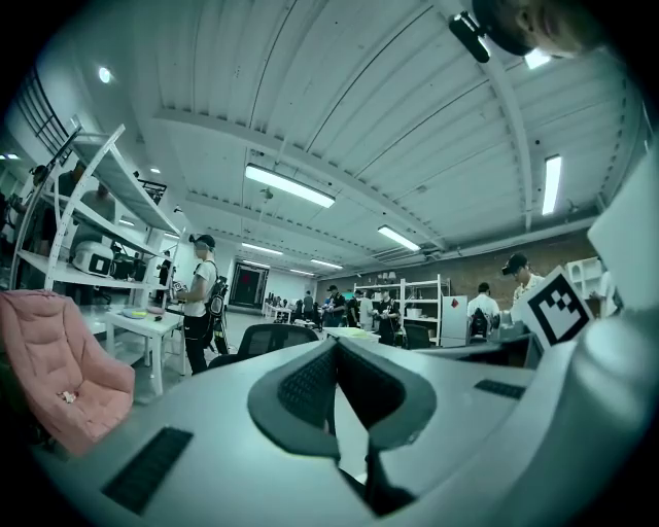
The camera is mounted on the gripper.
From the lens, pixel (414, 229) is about 2.8 meters away.
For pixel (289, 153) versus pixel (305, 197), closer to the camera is pixel (289, 153).
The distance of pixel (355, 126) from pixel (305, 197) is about 1.1 meters.
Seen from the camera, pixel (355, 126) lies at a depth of 1.3 meters.
